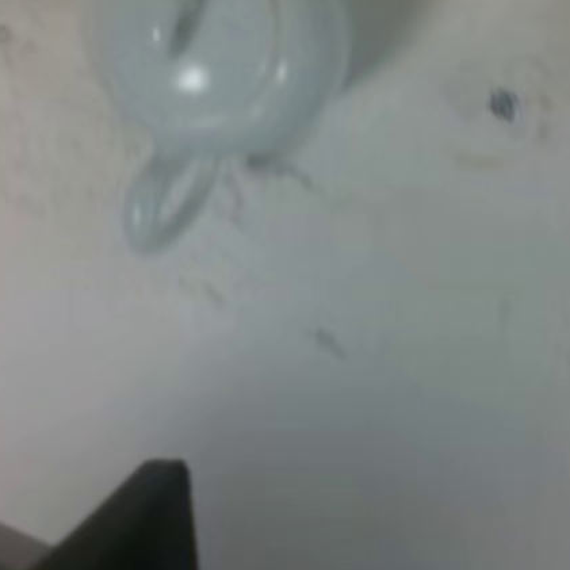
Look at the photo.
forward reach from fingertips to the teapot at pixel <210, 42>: 11.0 centimeters
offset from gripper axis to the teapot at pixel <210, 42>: left 3.8 centimeters / up 5.2 centimeters
